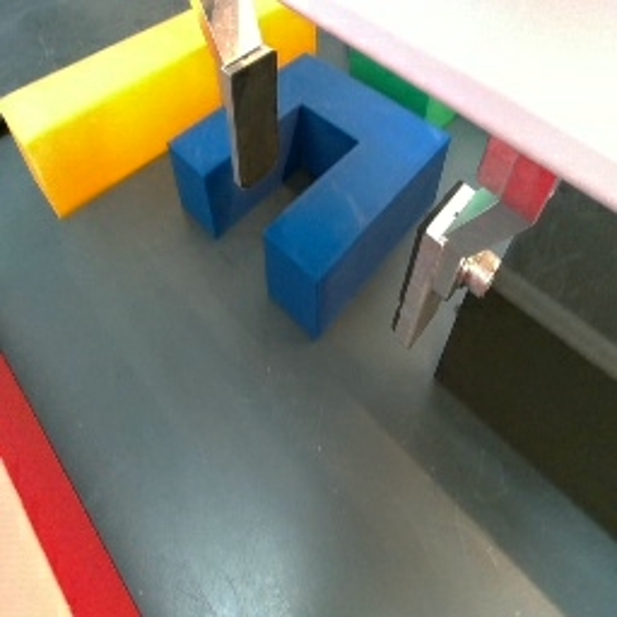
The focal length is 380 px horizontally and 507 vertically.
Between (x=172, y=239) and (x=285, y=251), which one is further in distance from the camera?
(x=172, y=239)

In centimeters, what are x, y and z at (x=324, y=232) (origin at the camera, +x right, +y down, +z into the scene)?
(0.9, -2.4, 15.4)

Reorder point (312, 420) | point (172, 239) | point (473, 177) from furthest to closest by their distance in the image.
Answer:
1. point (473, 177)
2. point (172, 239)
3. point (312, 420)

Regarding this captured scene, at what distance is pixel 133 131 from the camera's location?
212 millimetres

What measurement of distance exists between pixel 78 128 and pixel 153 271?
0.069 meters

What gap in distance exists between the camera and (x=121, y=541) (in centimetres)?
12.7

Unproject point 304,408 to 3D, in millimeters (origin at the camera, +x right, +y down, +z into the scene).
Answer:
(1, 29, 150)

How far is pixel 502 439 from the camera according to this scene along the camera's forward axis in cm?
14.3

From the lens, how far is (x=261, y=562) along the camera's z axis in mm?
124

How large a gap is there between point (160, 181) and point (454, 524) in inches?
7.69

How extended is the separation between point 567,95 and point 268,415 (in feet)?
0.393

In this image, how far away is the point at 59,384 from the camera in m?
0.156

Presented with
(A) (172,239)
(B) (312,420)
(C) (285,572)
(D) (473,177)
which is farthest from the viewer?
(D) (473,177)

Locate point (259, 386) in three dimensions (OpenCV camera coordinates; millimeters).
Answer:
(-17, 23, 155)

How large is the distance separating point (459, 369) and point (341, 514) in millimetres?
60

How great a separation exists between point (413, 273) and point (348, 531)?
69mm

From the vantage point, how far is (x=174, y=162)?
0.614 feet

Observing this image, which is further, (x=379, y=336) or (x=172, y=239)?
(x=172, y=239)

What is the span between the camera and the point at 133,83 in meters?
0.200

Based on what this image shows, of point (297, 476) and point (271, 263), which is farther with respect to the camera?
point (271, 263)

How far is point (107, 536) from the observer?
128 millimetres

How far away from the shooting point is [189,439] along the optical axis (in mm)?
144

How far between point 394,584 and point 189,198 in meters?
0.159
